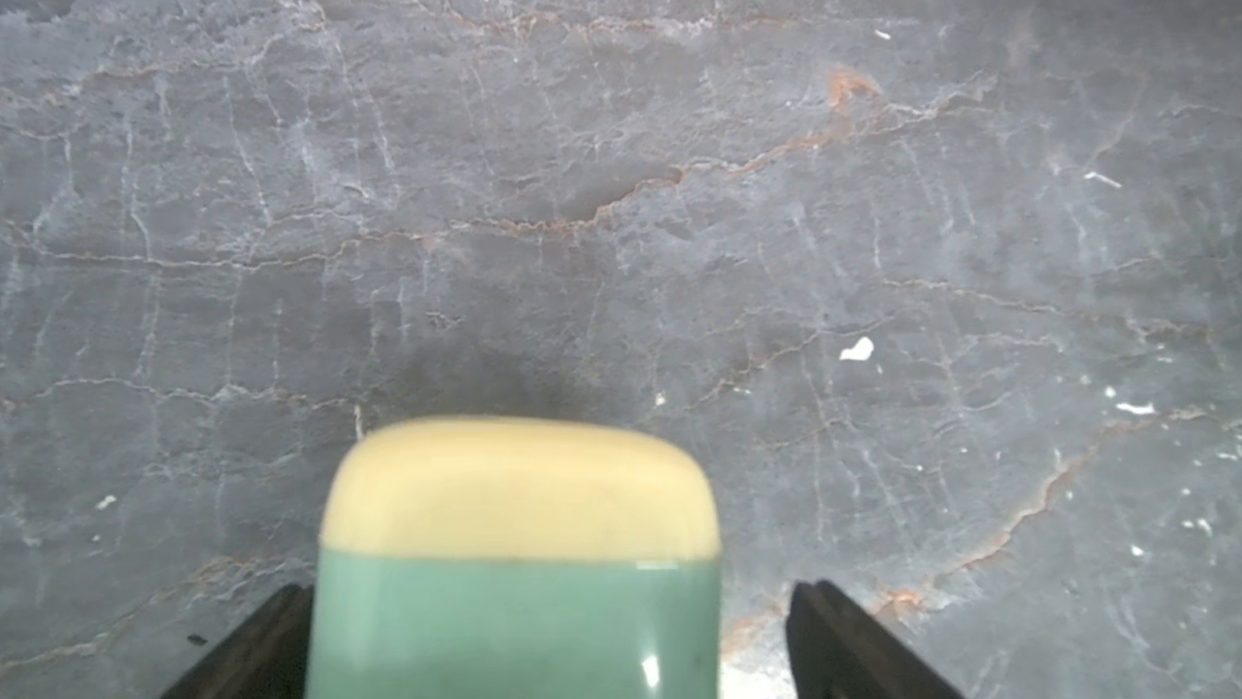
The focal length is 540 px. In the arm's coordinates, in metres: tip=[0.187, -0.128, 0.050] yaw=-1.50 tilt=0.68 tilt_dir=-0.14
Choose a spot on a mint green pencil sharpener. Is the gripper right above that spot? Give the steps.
Mint green pencil sharpener: at (510, 647)
Going straight down, the gripper lands at: (553, 605)
Offset right in the picture ≈ -0.011 m
Offset up in the picture ≈ 0.006 m, after correcting for the viewing angle (in raw pixels, the point is below the landing spot)
Picture right, in the arm's axes = (cos(yaw), sin(yaw)) = (cos(-1.50), sin(-1.50)) = (0.071, -0.997)
Picture up, in the arm's axes = (-sin(yaw), cos(yaw)) = (0.997, 0.071)
Move = offset right * picture right + offset up * picture up = -0.011 * (0.071, -0.997) + 0.006 * (0.997, 0.071) = (0.005, 0.011) m
New position = tip + move = (0.187, -0.128) + (0.005, 0.011) = (0.192, -0.117) m
Length of the move = sqrt(0.005^2 + 0.011^2) = 0.012 m
Lined up (within 0.02 m)? 0.012 < 0.02, so yes
